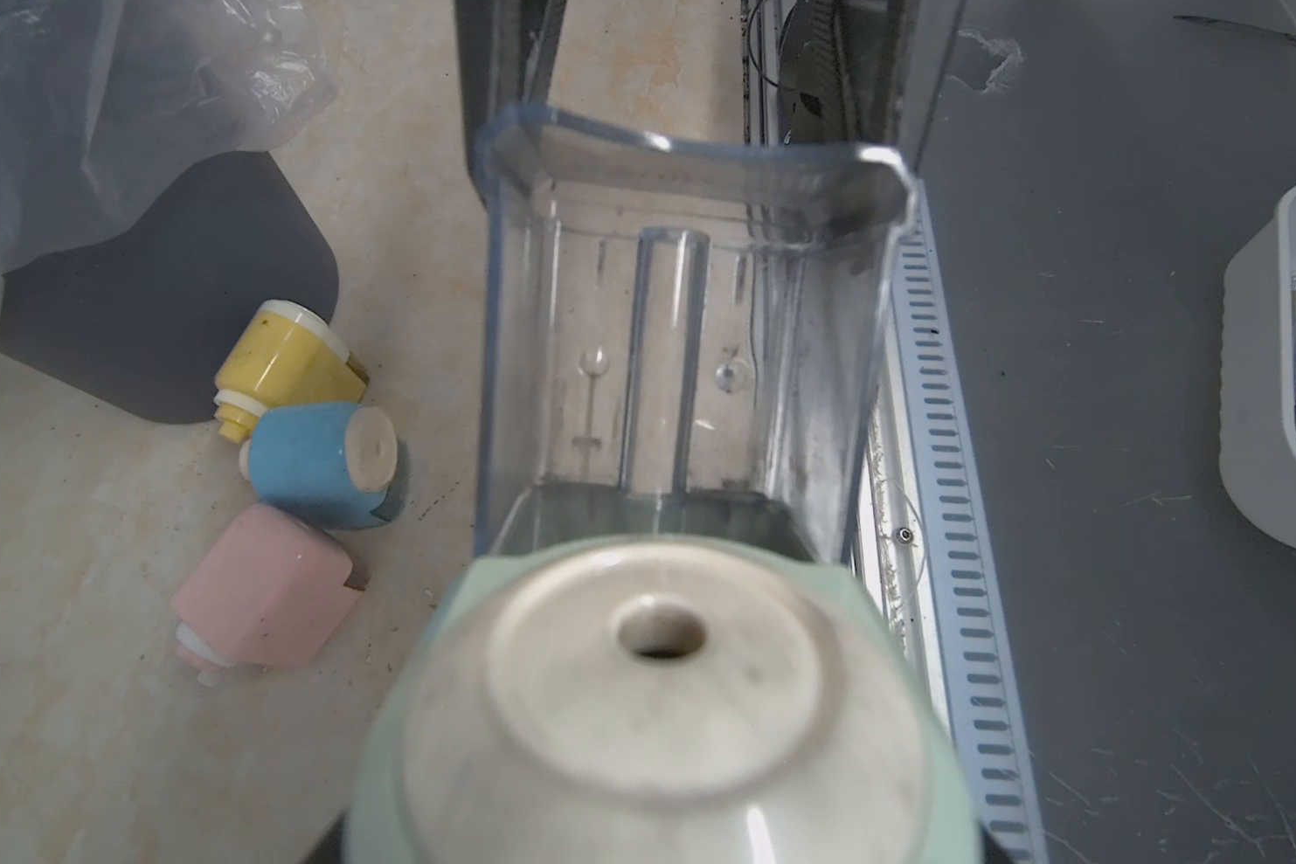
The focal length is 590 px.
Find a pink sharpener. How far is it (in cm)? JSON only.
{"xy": [263, 599], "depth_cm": 30.1}
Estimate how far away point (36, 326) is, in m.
0.297
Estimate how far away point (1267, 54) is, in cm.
54.1
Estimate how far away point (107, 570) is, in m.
0.386
